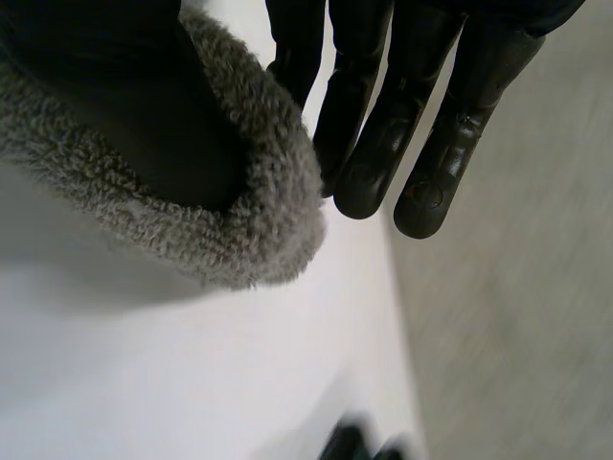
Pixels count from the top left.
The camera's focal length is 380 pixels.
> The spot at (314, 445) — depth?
Approximately 33.3 centimetres.
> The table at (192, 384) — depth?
Approximately 22.8 centimetres.
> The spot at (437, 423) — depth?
Approximately 63.3 centimetres.
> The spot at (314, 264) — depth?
Approximately 39.4 centimetres.
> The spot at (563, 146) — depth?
Approximately 54.9 centimetres.
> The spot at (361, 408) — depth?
Approximately 43.6 centimetres.
